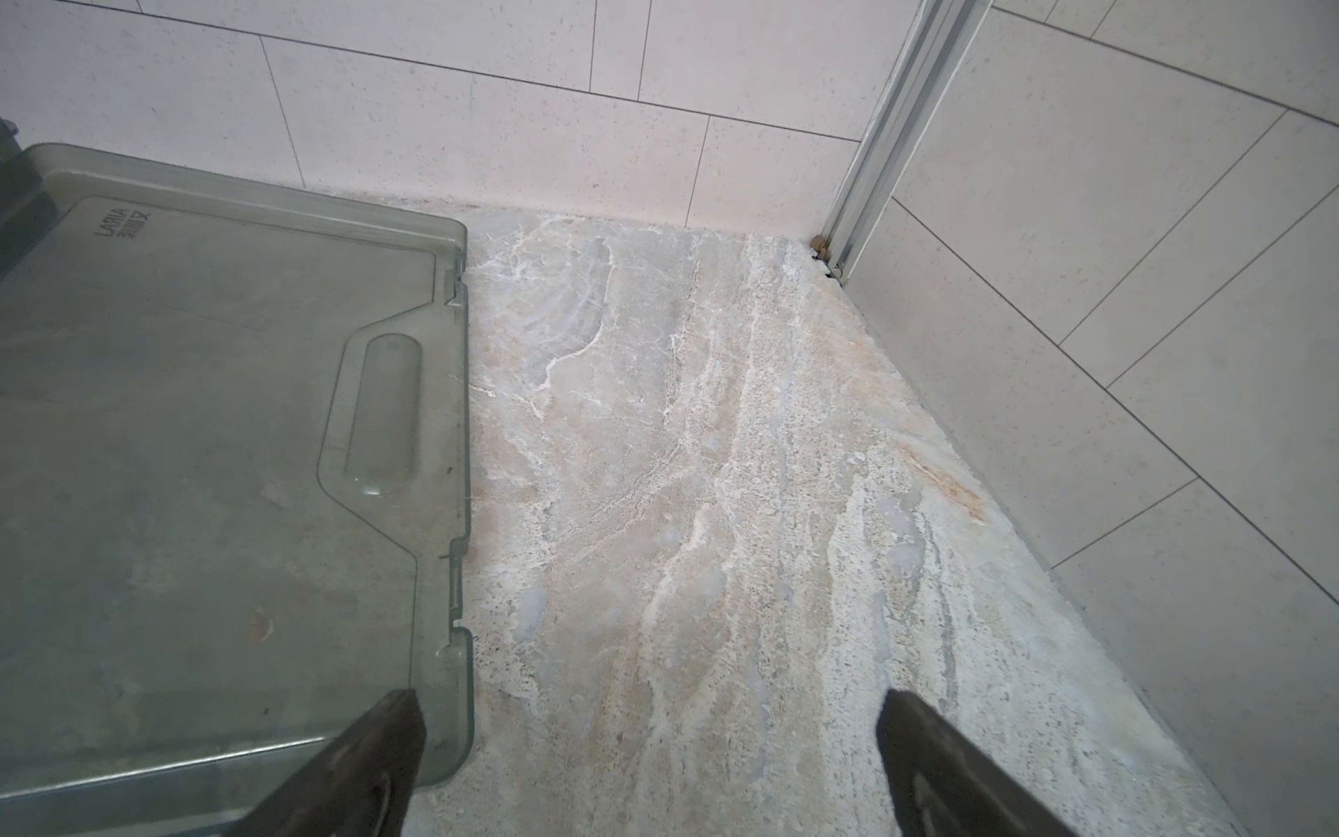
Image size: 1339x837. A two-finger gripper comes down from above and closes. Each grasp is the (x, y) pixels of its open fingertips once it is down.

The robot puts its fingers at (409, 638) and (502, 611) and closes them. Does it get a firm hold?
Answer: Yes

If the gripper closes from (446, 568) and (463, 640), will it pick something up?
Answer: No

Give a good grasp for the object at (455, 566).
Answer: [[413, 619], [499, 605]]

